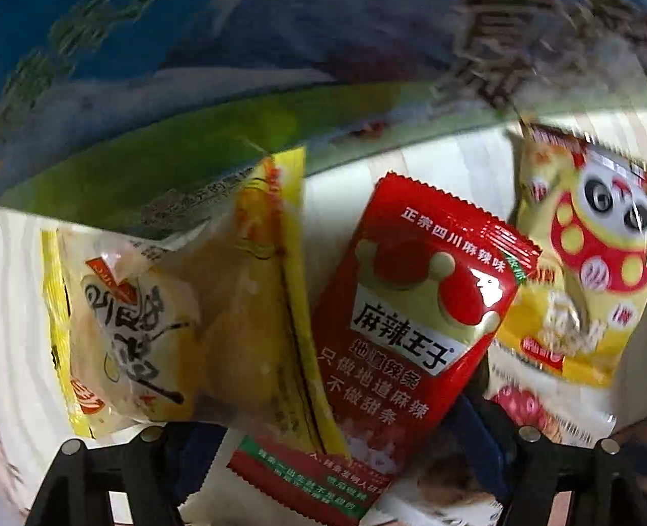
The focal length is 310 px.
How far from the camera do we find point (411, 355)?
0.304 ft

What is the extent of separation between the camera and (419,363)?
3.60 inches

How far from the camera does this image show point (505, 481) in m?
0.053

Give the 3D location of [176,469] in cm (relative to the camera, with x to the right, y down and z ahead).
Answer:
(-3.8, 5.0, 5.9)

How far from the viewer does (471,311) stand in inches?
3.48

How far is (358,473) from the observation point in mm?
93

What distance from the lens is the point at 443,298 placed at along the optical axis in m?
0.091

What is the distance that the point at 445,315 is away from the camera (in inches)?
3.55

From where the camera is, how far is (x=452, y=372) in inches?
3.47

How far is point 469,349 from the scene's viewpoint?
87 millimetres
